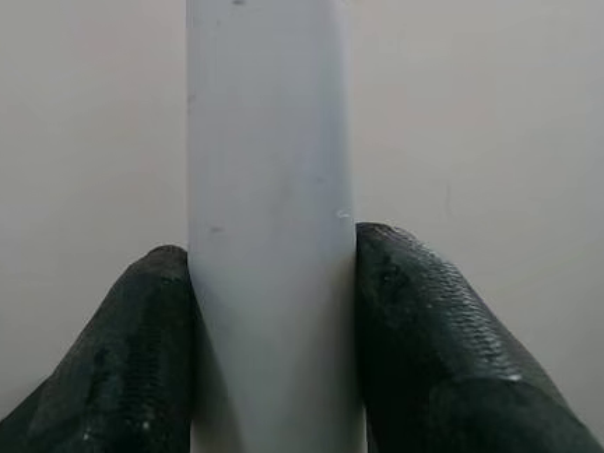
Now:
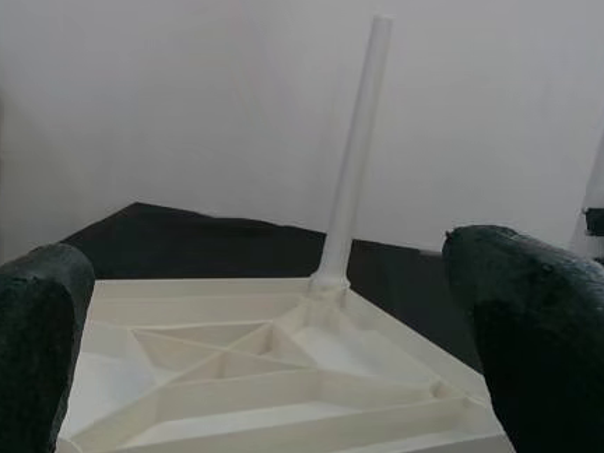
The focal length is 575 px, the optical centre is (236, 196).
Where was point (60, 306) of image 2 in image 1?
on the gripper
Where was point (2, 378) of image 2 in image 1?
on the gripper
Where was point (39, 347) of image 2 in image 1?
on the gripper
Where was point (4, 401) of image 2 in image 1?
on the gripper
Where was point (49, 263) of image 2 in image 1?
on the gripper
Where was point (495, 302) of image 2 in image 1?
on the gripper
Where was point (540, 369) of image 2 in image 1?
on the gripper
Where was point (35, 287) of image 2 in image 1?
on the gripper
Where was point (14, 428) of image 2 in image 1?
on the gripper
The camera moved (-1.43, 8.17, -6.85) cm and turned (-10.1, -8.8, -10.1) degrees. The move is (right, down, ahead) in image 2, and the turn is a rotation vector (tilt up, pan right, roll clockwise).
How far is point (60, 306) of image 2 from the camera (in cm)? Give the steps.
Same point in image 1: it moves with the camera, so can't triangulate
Depth by eye ≈ 8.1 cm
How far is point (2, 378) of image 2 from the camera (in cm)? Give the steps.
Same point in image 1: it moves with the camera, so can't triangulate
Depth by eye ≈ 6.5 cm
